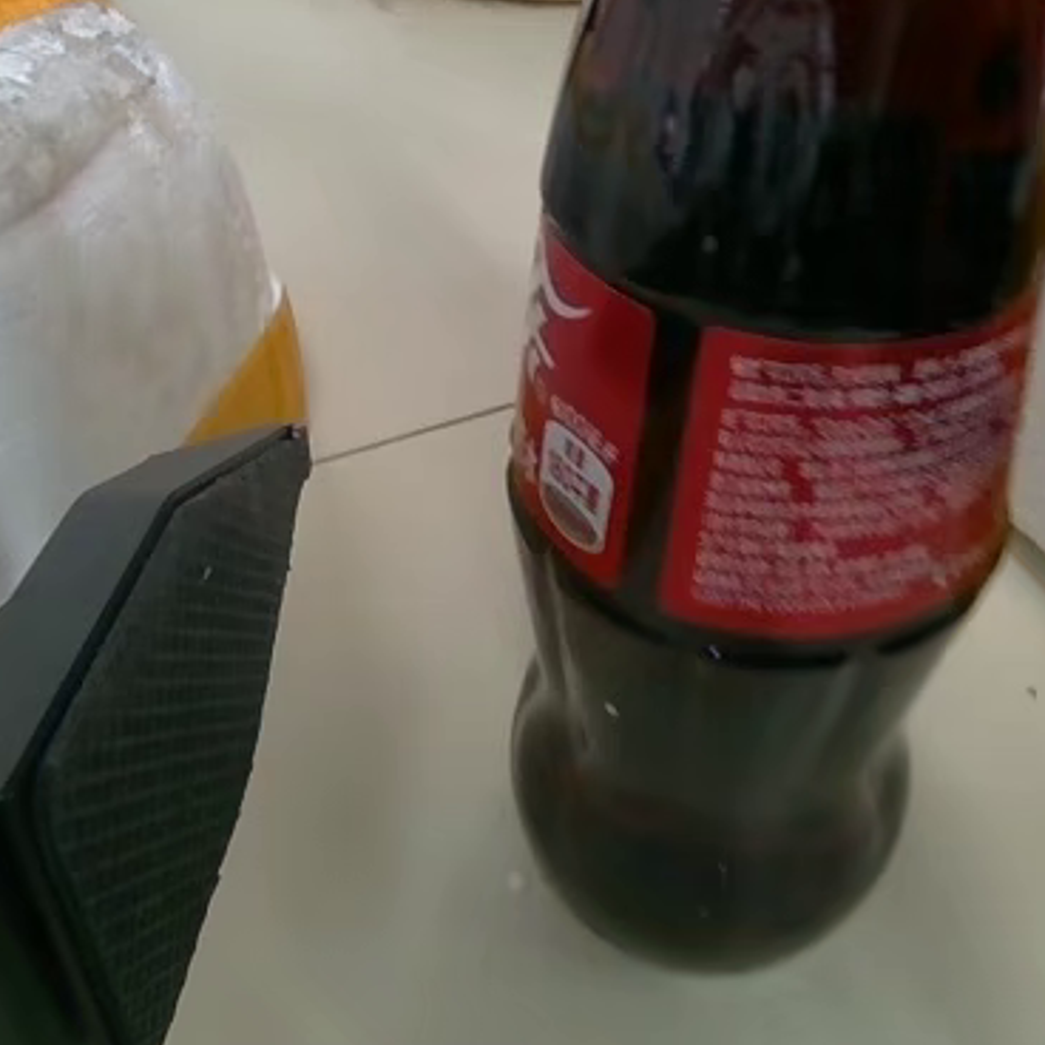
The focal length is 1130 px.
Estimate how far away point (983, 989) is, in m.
0.15
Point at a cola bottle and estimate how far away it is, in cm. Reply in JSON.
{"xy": [805, 166], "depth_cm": 8.5}
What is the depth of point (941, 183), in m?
0.09
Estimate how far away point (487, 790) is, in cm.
17.6
